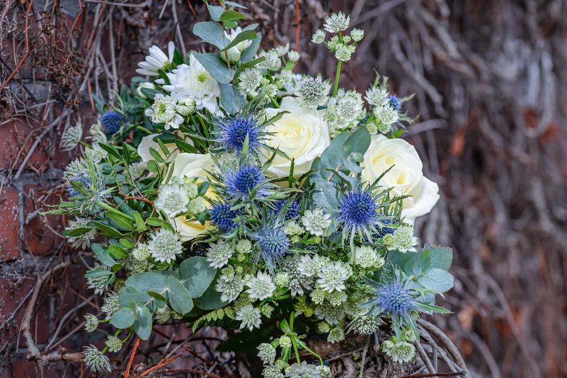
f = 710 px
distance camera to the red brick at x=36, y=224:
75.5 cm
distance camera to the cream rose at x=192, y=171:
60.0 cm
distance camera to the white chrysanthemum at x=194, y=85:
63.5 cm
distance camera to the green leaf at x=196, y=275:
60.5 cm
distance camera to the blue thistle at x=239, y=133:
60.1 cm
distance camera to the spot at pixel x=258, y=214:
60.8 cm
